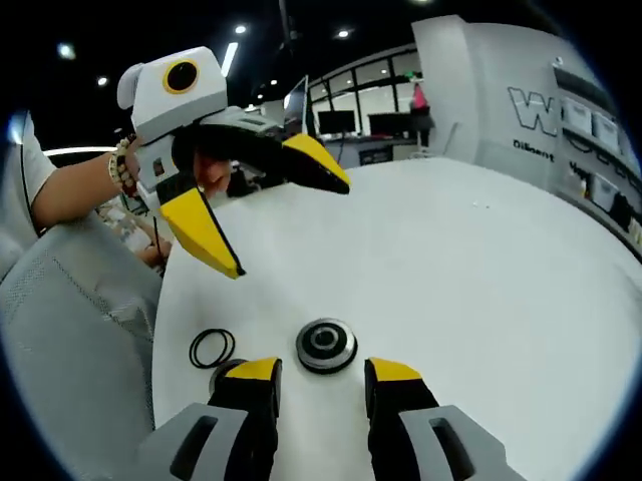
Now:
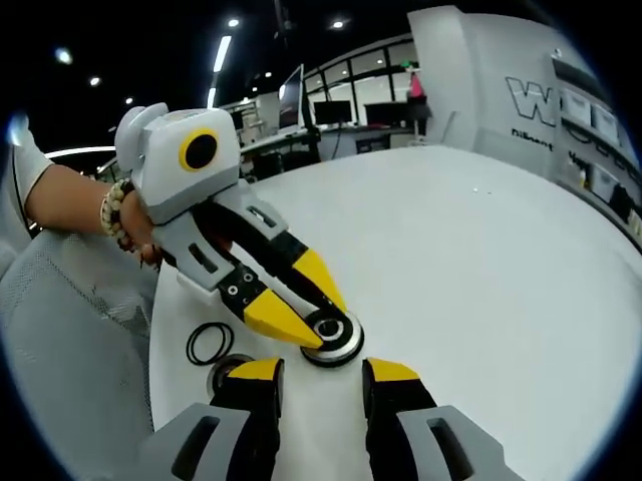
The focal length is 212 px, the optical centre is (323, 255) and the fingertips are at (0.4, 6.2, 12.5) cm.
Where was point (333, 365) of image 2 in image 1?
[329, 371]
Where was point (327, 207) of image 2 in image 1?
[329, 218]
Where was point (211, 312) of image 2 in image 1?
[213, 318]
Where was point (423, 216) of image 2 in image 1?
[422, 230]
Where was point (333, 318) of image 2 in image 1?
[329, 328]
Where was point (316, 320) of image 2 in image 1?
[313, 329]
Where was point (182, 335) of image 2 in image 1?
[185, 339]
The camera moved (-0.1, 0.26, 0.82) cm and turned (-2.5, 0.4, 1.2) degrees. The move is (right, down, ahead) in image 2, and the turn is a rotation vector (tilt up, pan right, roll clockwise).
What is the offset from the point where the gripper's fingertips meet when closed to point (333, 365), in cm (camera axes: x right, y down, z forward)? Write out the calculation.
Match in image 1: (329, 371)
Lens distortion: too large to triangulate
Depth ~ 12.1 cm
Right of the camera ~ 0.6 cm
Down from the camera ~ 6.9 cm
Offset = (right, down, depth) - fingertips = (0.6, 6.9, 12.1) - (0.4, 6.2, 12.5) = (0.2, 0.7, -0.4) cm
Is that point where the fingertips would close? yes
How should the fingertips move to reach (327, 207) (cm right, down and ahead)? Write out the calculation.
Match in image 1: (329, 218)
Lens distortion: small
Corrected for the turn = (329, 218) rotated by (2.5, -0.4, -1.2) degrees = (327, 208)
Parallax in y = 208 - 207 = 1 px, too small to triangulate
Depth ~ 32.8 cm
Right of the camera = (x - centre x) * depth / focal length = (327 - 323) * 32.8 / 212 = 0.6 cm
Down from the camera = (y - centre y) * depth / focal length = (207 - 255) * 32.8 / 212 = -7.4 cm
Offset = (right, down, depth) - fingertips = (0.6, -7.4, 32.8) - (0.4, 6.2, 12.5) = (0.2, -13.6, 20.3) cm
Is that point where the fingertips would close? no
